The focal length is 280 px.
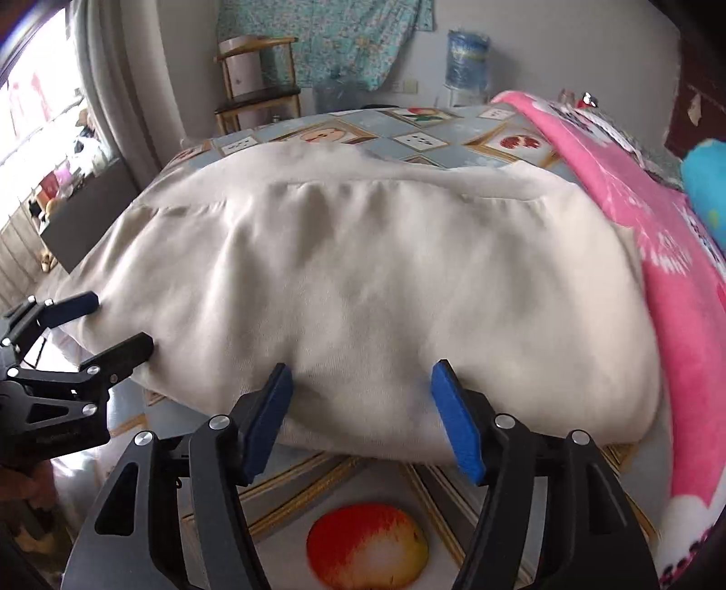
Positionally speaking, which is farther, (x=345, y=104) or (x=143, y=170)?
(x=345, y=104)

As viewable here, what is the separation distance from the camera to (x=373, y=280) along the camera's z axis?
0.148 meters

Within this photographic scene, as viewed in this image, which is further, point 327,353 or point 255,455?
point 327,353

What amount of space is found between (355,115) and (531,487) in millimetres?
532

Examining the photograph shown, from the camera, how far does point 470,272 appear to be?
14.9 centimetres

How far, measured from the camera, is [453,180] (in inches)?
8.12

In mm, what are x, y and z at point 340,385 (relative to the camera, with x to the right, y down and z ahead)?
(-8, 35, 111)

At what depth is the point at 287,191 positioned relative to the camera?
0.181 m

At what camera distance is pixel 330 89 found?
129.5 centimetres

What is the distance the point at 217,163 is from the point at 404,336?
0.930 ft

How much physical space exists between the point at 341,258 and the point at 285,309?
46 mm

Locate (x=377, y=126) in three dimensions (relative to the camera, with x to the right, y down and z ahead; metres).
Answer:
(0.028, -0.273, 0.377)

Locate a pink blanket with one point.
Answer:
[657,236]

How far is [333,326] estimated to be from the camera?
13.0 centimetres

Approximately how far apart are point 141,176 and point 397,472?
5.436 feet

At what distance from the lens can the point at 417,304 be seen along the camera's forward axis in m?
0.138

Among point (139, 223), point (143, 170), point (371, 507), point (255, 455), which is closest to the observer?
point (255, 455)

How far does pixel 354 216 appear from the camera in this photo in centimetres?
17.3
